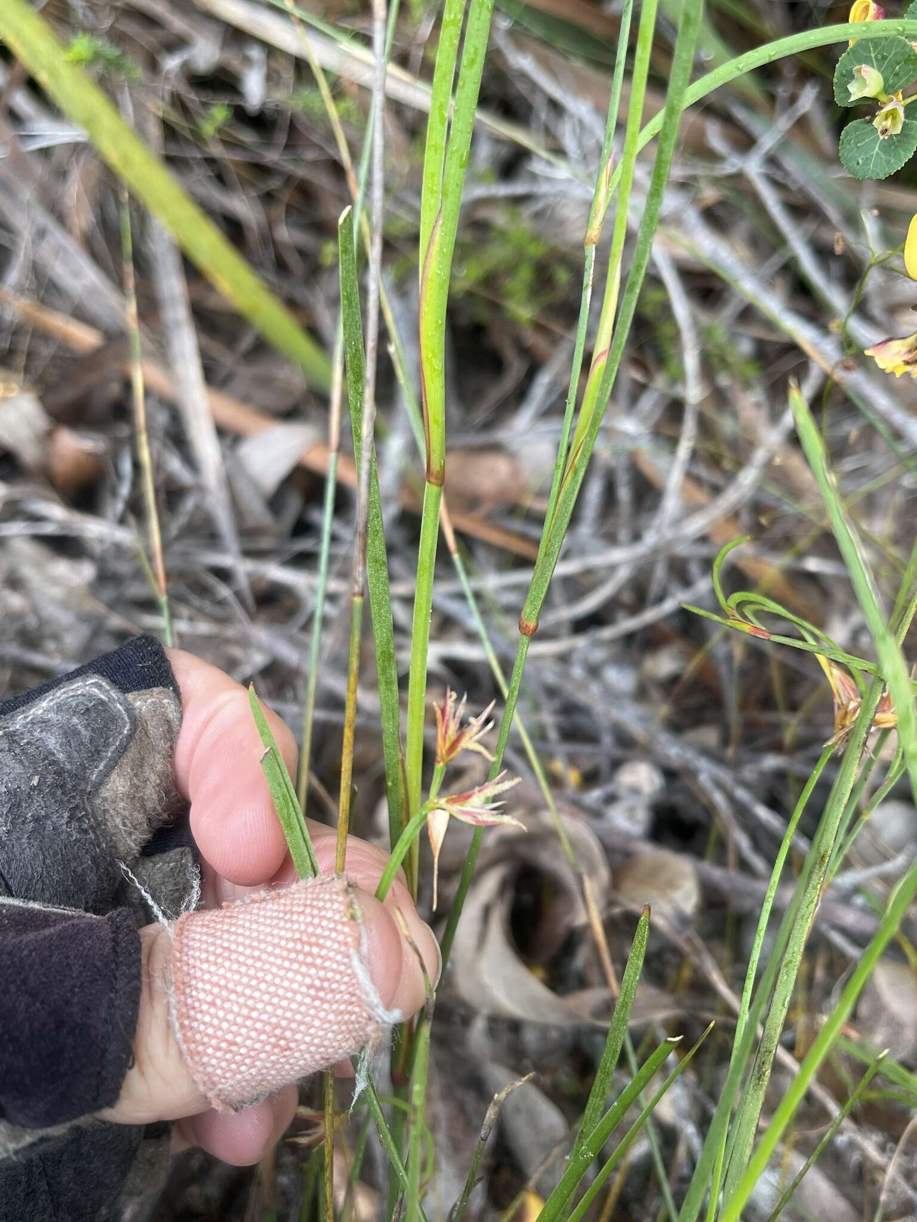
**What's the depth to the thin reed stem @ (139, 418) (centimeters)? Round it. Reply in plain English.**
It's about 25 centimeters away.

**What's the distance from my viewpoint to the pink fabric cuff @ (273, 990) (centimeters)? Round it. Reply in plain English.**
That's 16 centimeters.

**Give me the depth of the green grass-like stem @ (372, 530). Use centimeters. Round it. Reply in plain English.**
The green grass-like stem @ (372, 530) sits about 16 centimeters away.

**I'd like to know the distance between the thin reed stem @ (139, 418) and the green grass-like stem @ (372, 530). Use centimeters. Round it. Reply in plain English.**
Just about 10 centimeters.

